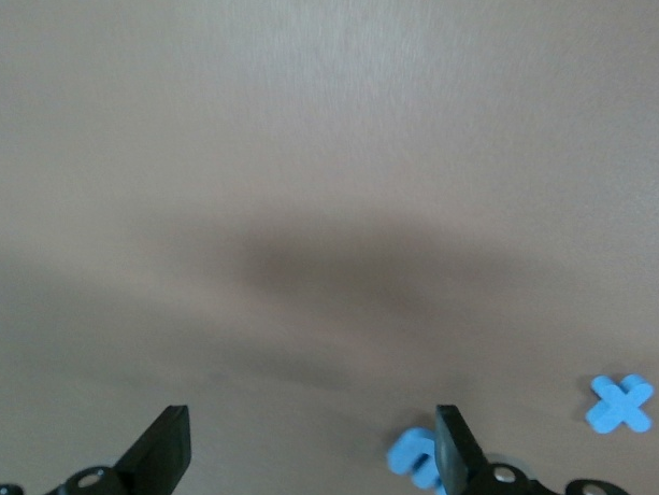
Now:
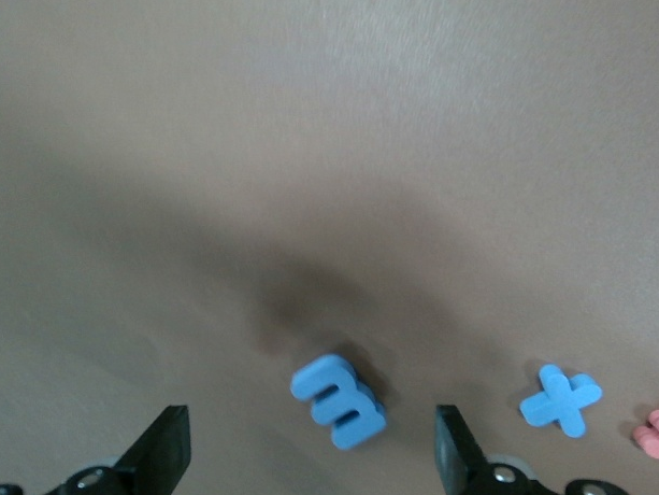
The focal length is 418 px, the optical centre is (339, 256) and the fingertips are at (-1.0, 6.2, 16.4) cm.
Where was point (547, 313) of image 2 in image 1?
[588, 320]
